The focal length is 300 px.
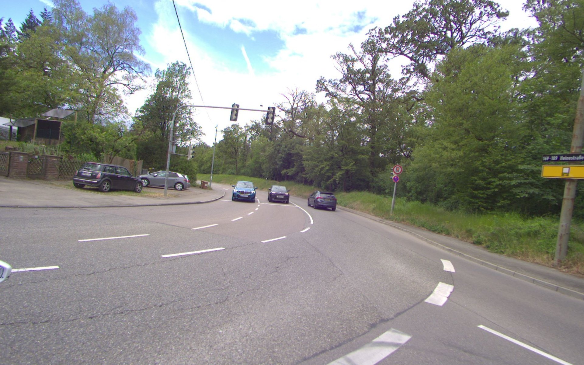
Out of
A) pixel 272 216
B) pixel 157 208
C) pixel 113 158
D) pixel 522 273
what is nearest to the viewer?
pixel 522 273

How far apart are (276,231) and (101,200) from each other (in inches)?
297

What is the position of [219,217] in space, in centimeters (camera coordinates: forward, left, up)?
(1206, 299, -105)

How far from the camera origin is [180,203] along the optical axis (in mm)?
15865

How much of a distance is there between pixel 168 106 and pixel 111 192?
21.8 m

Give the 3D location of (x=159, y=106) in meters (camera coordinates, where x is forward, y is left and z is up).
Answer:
(34.27, 15.31, 9.21)

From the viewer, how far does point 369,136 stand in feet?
142

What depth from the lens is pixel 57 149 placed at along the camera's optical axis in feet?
63.6

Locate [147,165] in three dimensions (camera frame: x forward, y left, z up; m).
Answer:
(36.54, 17.71, 2.98)

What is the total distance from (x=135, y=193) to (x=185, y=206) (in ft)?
12.9

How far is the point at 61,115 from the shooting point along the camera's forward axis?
2092 cm

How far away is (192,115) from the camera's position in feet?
121

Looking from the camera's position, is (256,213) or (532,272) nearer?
(532,272)

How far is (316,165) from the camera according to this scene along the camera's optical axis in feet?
126

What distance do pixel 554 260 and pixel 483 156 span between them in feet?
25.9

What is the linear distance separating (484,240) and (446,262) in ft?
15.0

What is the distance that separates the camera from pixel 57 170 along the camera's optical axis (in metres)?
16.0

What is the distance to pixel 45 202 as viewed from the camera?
33.0 feet

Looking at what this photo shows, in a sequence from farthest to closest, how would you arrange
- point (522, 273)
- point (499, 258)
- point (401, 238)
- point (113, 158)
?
point (113, 158), point (401, 238), point (499, 258), point (522, 273)

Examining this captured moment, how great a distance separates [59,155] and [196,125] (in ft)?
71.6

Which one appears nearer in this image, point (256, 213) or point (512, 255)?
point (512, 255)

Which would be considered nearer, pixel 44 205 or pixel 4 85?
pixel 44 205

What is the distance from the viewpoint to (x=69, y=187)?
15.0 m
